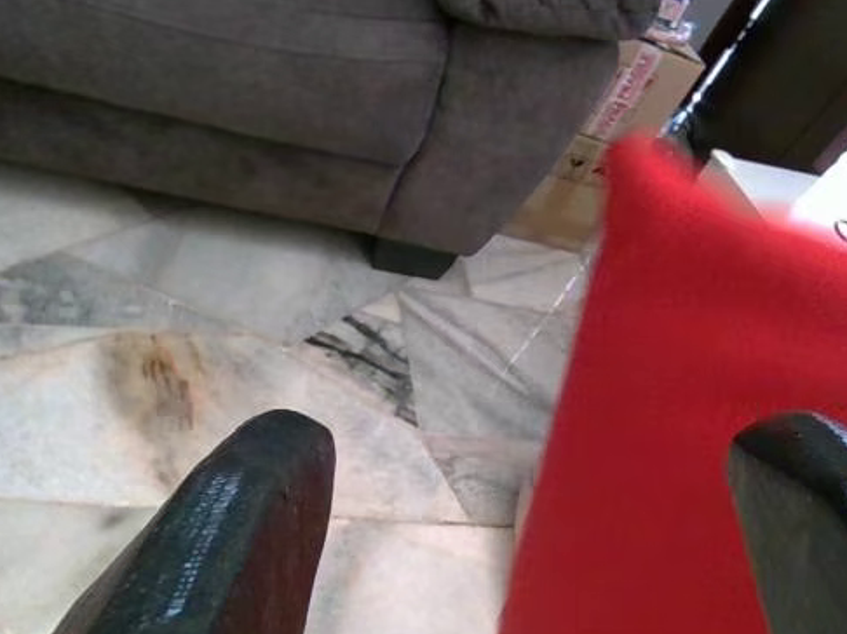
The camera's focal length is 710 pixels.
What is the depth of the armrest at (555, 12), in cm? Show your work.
Actual span ≈ 24.3 cm
Edge pixels: (447, 12), (654, 12)
Span in the image = 654 - 447 = 207 px
Distance from the camera = focal length × actual span / span in the image = 710 × 24.3 / 207 = 83.3 cm
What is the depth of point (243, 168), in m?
0.912
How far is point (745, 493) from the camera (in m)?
0.097
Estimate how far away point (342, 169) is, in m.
0.939
